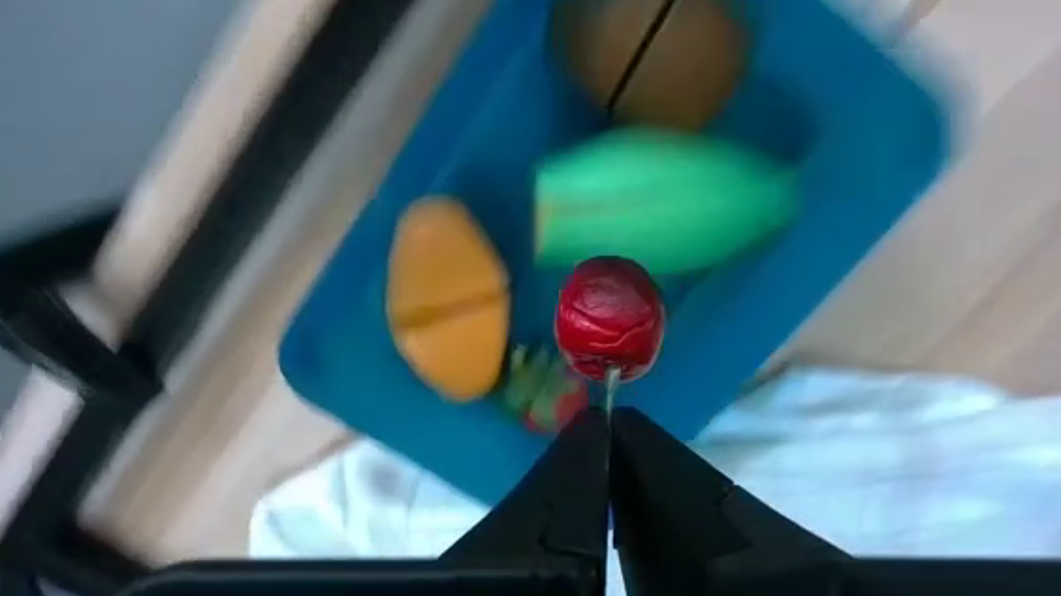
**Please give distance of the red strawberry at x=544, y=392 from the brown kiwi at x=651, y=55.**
0.126 metres

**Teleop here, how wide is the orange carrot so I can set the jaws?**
0.045 metres

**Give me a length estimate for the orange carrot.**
0.073 metres

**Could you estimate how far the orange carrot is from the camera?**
0.215 metres

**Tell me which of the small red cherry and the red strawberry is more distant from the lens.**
The red strawberry

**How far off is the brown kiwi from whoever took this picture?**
0.177 metres

